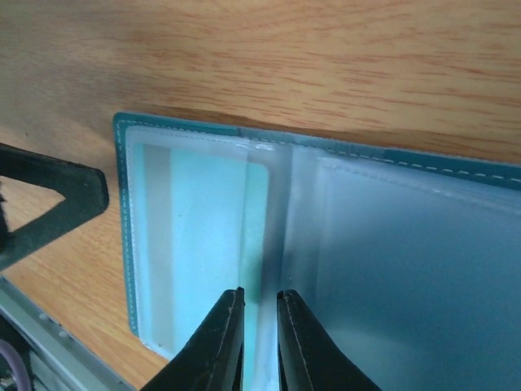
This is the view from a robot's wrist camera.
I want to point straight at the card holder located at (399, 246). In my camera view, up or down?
up
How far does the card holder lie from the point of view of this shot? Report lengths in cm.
7.7
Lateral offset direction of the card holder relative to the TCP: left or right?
right
